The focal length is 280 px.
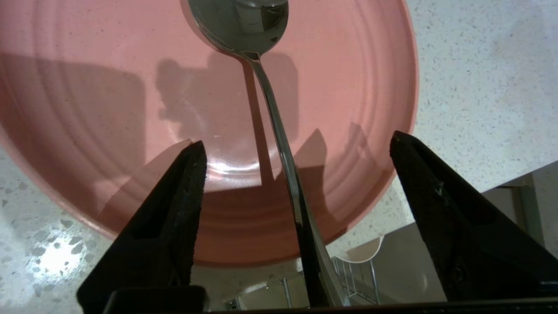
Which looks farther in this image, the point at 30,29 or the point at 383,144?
the point at 383,144

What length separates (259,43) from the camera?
0.14m

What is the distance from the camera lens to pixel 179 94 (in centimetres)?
13.6

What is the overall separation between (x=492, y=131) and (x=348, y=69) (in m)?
0.16

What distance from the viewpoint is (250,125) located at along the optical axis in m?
0.15

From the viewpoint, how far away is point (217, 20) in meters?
0.13

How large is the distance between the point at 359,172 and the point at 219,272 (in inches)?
3.68

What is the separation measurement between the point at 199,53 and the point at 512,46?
0.971 ft

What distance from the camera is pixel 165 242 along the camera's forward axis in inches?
2.52

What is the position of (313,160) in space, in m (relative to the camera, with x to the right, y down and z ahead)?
(0.020, 0.000, 0.163)

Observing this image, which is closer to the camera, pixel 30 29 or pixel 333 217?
pixel 30 29

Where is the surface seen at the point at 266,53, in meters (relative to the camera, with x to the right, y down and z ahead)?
(-0.006, -0.059, 0.156)

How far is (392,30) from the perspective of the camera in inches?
6.88

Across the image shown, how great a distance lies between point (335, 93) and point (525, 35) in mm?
251

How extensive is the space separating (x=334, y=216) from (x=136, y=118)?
0.11m

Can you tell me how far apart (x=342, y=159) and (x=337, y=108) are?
1.22 inches

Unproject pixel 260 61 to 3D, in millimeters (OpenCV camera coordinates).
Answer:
(-9, -53, 150)

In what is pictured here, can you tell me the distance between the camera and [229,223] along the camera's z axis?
13.8cm

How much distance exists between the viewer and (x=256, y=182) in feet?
0.49

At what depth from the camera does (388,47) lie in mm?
177
